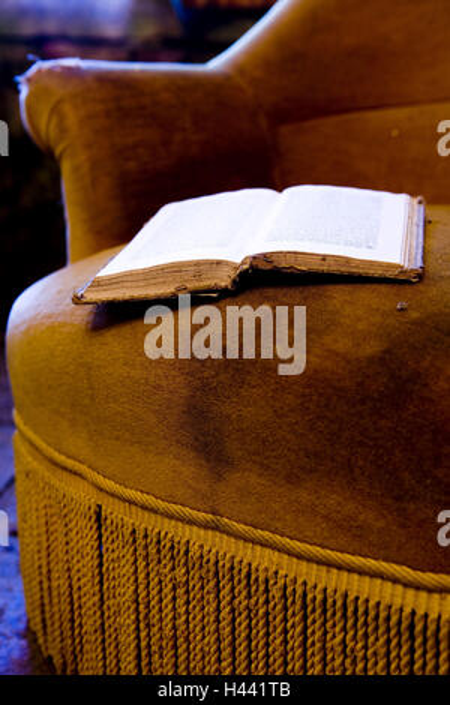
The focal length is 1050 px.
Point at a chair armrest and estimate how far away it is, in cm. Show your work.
Location: (140, 140)
Opposite edges: (35, 140), (266, 140)
Size in the image = 266 - 35 = 231 px
Physical size ≈ 21.6 cm
Distance = focal length * physical size / size in the image = 1050 * 21.6 / 231 = 98.2 cm
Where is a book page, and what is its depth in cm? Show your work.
Location: (197, 231)
Opposite edges: (98, 275), (278, 198)
Size in the image = sqrt((278 - 98)^2 + (275 - 198)^2) = 196 px
Physical size ≈ 14.3 cm
Distance = focal length * physical size / size in the image = 1050 * 14.3 / 196 = 76.6 cm
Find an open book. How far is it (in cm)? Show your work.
Location: (266, 240)
Opposite edges: (74, 294), (422, 219)
Size in the image = sqrt((422 - 74)^2 + (294 - 219)^2) = 356 px
Physical size ≈ 24.7 cm
Distance = focal length * physical size / size in the image = 1050 * 24.7 / 356 = 72.9 cm
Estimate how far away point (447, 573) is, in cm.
64.0
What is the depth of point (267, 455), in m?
0.67
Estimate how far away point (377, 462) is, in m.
0.64
